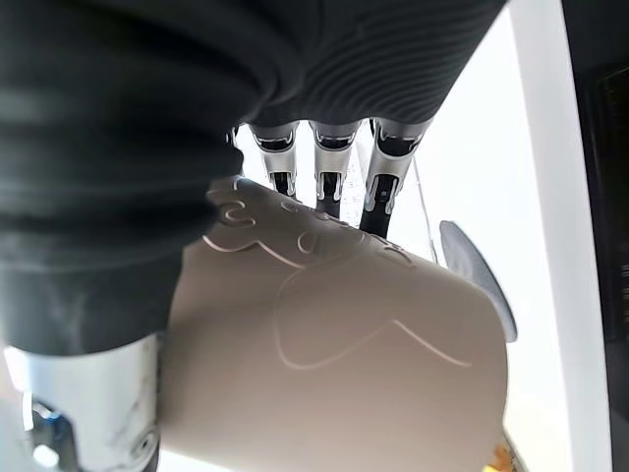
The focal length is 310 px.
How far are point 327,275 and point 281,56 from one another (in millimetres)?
61

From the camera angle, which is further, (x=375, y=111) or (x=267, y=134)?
(x=267, y=134)

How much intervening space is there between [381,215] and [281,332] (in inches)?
3.80

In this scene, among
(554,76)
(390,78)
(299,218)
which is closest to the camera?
(390,78)

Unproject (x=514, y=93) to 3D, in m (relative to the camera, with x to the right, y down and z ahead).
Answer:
(0.188, -0.138, 0.274)

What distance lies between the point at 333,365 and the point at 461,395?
42mm

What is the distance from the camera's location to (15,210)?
3.9 centimetres

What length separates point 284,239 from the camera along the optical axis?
0.327ft

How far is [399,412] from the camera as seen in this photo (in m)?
0.084

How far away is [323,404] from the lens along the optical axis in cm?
7.8

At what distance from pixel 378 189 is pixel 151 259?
0.113 meters

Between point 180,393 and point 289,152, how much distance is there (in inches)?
4.31

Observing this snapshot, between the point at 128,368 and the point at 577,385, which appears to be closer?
the point at 128,368

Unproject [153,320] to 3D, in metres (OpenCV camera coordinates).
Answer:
(-0.030, 0.014, 0.062)

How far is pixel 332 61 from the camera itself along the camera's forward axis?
6.3 centimetres

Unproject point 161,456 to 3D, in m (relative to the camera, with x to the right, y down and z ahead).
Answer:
(-0.039, 0.057, 0.085)

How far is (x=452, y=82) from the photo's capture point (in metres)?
0.078

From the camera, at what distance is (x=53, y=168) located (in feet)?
0.129

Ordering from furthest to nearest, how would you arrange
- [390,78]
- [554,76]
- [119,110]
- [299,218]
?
[554,76], [299,218], [390,78], [119,110]

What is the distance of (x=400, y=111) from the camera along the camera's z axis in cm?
8.7

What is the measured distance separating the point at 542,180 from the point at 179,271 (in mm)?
334

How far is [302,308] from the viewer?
0.287 feet

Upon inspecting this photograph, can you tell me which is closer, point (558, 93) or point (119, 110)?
point (119, 110)
